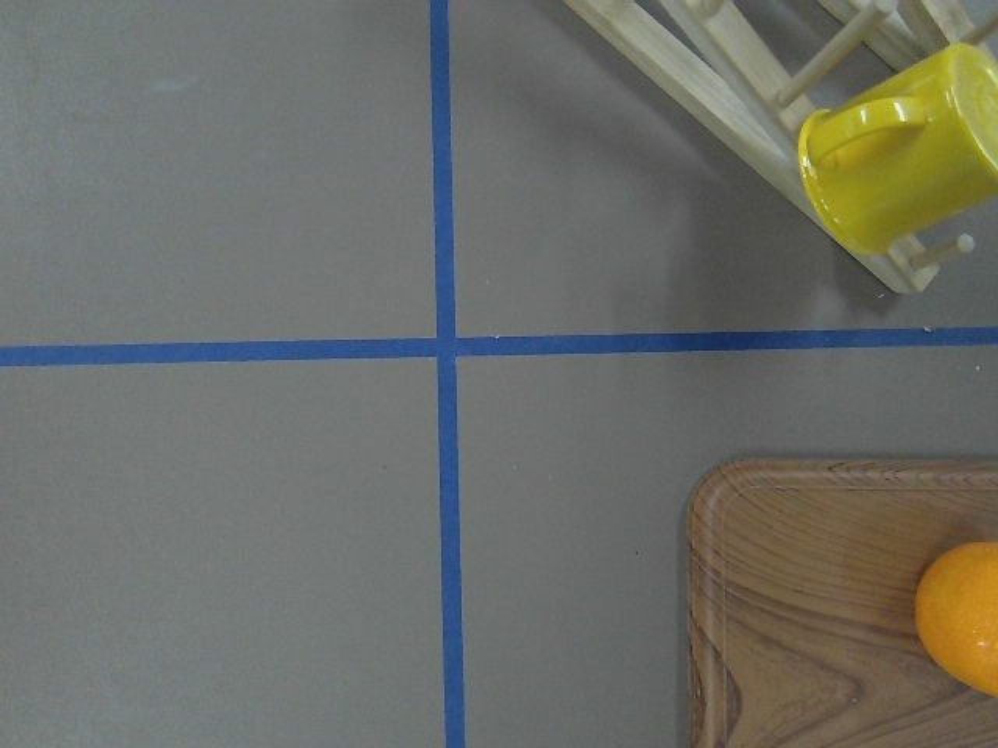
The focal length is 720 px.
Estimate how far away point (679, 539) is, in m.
0.381
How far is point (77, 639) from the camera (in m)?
0.360
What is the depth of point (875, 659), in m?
0.370
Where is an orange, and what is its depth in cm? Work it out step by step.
Pixel: (967, 614)
Endpoints: (955, 549), (955, 677)
Apparent size = 677 - 549 = 128 px
True size ≈ 6.0 cm
Depth = focal length * true size / apparent size = 720 * 6.0 / 128 = 33.8 cm
